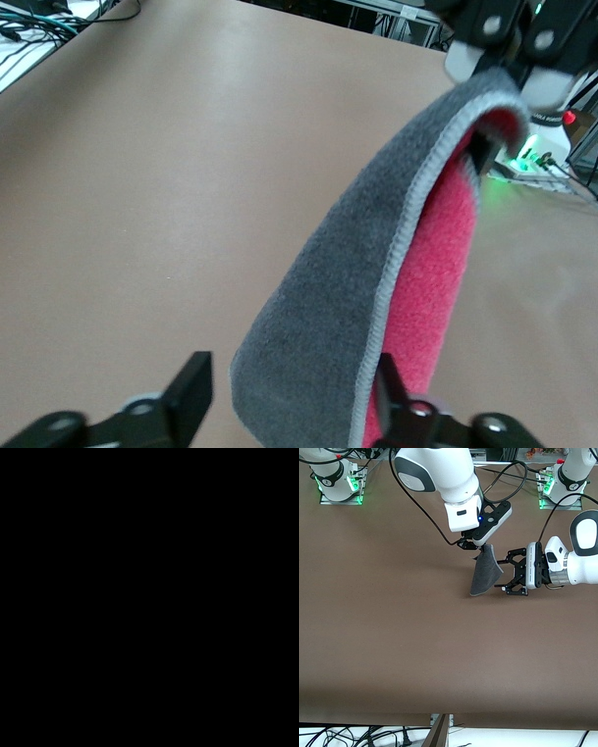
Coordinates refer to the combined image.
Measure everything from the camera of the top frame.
Operator: How much must you move, and which ways, to put your fingers on the towel near 344,308?
Robot: Right: 0.8 in, up: 1.2 in and back: 0.5 in.
